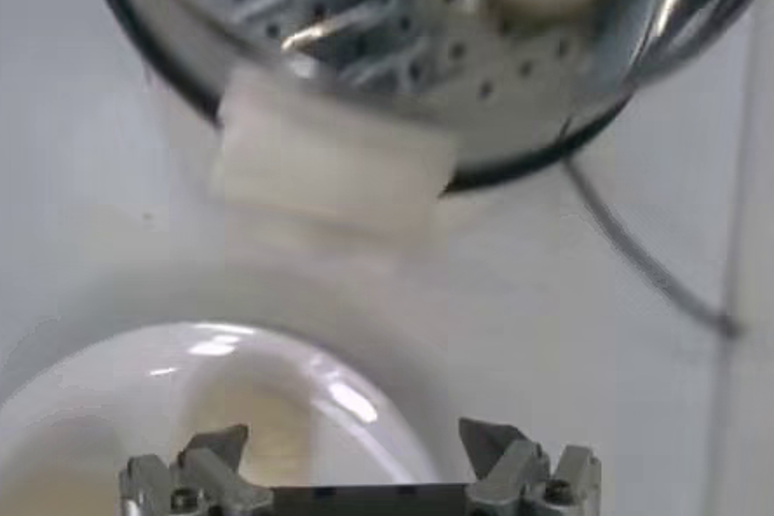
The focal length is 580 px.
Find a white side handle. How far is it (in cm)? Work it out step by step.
Position in the image: (333, 156)
Edges: (222, 124), (435, 200)
Apparent size = √((435 − 222)² + (200 − 124)²) = 226 px
Physical size ≈ 7.9 cm
Depth = focal length × physical size ÷ apparent size = 580 × 7.9 ÷ 226 = 20.3 cm
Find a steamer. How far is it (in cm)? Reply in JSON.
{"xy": [476, 68], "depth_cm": 27.2}
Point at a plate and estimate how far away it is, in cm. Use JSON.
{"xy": [40, 452], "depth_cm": 33.5}
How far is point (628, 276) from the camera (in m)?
0.43
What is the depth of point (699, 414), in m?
0.42
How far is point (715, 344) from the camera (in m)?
0.43
